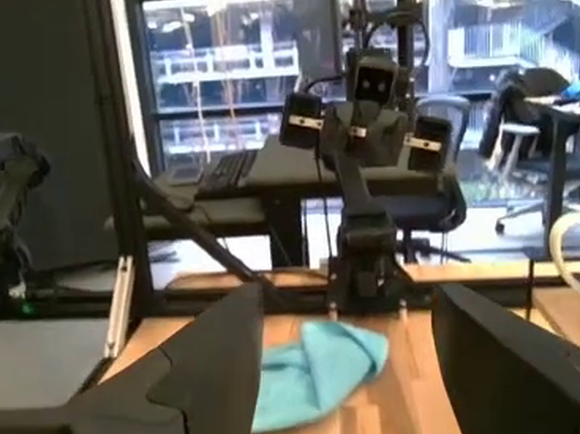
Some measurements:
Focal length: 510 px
Can you tell how far the spot at (x=539, y=354) is from the camera?
Relative to the camera, the spot at (x=539, y=354) sits at a depth of 0.070m.
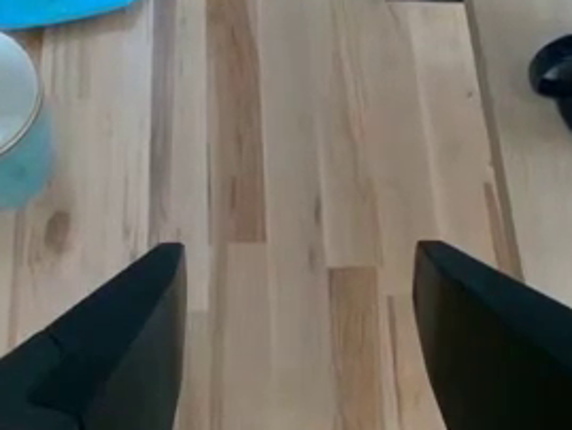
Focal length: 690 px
Can you tell how far the spot at (x=177, y=45) is from the camera?
Relative to the camera, the spot at (x=177, y=45) sits at a depth of 0.564m.
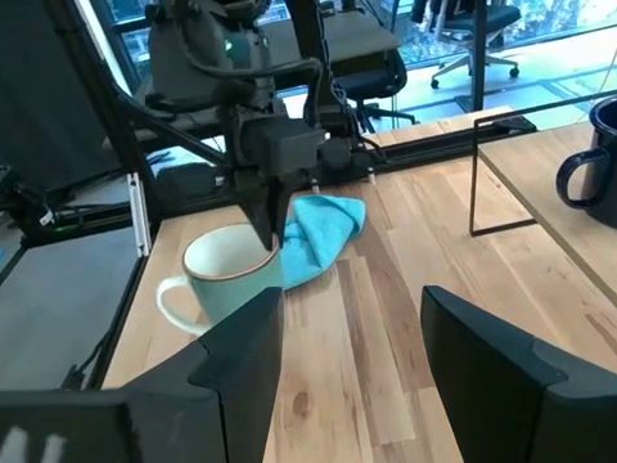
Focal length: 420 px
Can you tell how far the spot at (x=95, y=272) is from the camera?
Relative to the camera, the spot at (x=95, y=272) sits at a depth of 2.357m.
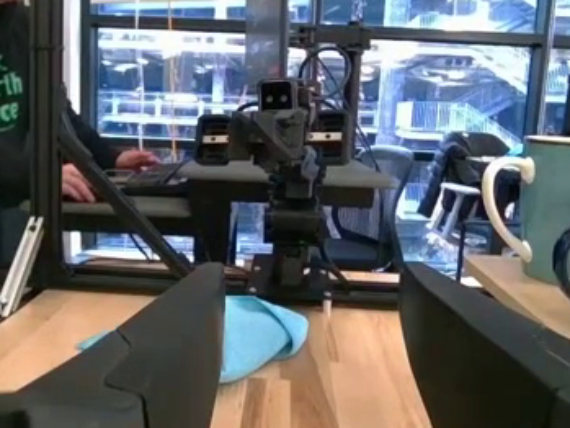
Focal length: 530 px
Can you tell how far the spot at (x=293, y=229) is from the camera?
Relative to the camera, the spot at (x=293, y=229) sits at a depth of 0.764m.
